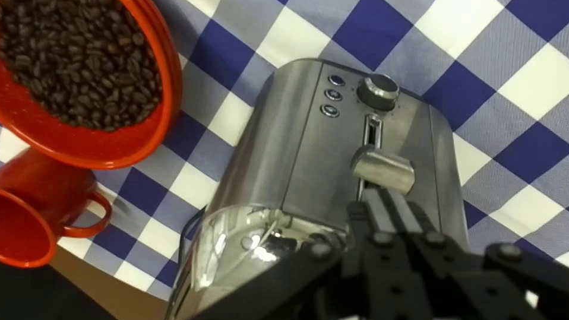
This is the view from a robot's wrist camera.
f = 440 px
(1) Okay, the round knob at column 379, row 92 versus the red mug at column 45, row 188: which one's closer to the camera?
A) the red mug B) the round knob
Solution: B) the round knob
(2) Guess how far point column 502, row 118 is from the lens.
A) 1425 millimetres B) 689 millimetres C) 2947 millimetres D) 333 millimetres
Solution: D) 333 millimetres
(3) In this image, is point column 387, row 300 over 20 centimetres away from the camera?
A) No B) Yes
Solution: A) No
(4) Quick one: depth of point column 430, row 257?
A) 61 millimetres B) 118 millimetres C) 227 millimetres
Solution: B) 118 millimetres
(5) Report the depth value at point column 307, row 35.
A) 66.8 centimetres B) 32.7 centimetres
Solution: B) 32.7 centimetres
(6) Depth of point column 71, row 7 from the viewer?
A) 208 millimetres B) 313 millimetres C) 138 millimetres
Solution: B) 313 millimetres
